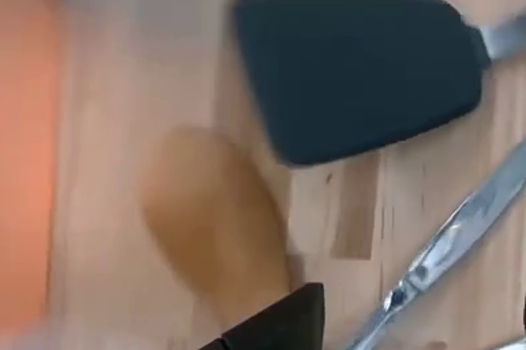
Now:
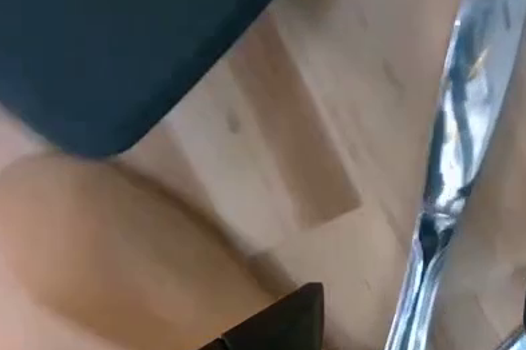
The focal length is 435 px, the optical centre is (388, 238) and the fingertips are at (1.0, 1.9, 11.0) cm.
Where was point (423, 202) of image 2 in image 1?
[404, 275]
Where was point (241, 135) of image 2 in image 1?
[328, 188]
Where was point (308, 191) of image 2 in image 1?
[346, 236]
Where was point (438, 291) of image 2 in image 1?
[385, 334]
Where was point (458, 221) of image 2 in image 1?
[417, 296]
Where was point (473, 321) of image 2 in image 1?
out of view
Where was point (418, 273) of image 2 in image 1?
[381, 315]
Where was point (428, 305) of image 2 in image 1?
[375, 339]
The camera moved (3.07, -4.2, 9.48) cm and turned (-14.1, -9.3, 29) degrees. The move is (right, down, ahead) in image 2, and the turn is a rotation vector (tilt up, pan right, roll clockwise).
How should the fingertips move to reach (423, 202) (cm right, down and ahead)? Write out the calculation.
In image 1: (404, 275)
Lens distortion: small
Without the rotation = (404, 275) rotated by (14.1, 9.3, -29) degrees = (463, 140)
Shift in y = 140 - 202 = -62 px
Pixels from centre = 140 - 238 = -98 px
Depth = (focal length · move down - pixels from centre · move ahead) / shift = (435 · (-4.2) - (-98) · 9.48) / (-62) = (-1827 - (-929.04)) / (-62) = -897.96 / (-62) = 14.5 cm
Right of the camera = (x - centre x) · depth / focal length = (423 - 388) · 14.5 / 435 = 1.2 cm
Down from the camera = (y - centre y) · depth / focal length = (202 - 238) · 14.5 / 435 = -1.2 cm
From the fingertips = (right, down, depth) - fingertips = (1.2, -1.2, 14.5) - (1.0, 1.9, 11.0) = (0.2, -3.1, 3.5) cm
Would the fingertips close on that exact spot? no
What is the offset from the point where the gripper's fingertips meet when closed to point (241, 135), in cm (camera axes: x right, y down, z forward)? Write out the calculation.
In image 1: (328, 188)
Lens distortion: small
Without the rotation = (328, 188) rotated by (14.1, 9.3, -29) degrees = (350, 100)
Shift in x = 350 - 241 = 109 px
Pixels from centre = 350 - 388 = -38 px
Depth = (focal length · move right - pixels from centre · move ahead) / shift = (435 · 3.07 - (-38) · 9.48) / 109 = (1335.45 - (-360.24)) / 109 = 1695.69 / 109 = 15.6 cm
Right of the camera = (x - centre x) · depth / focal length = (241 - 388) · 15.6 / 435 = -5.3 cm
Down from the camera = (y - centre y) · depth / focal length = (135 - 238) · 15.6 / 435 = -3.7 cm
From the fingertips = (right, down, depth) - fingertips = (-5.3, -3.7, 15.6) - (1.0, 1.9, 11.0) = (-6.3, -5.6, 4.6) cm
Would the fingertips close on that exact spot? no
